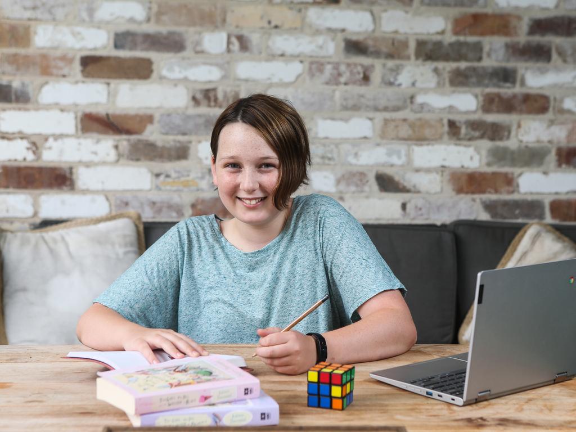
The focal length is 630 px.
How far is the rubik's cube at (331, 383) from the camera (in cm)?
89.4
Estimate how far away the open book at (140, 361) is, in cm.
108.2
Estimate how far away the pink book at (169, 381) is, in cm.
84.3
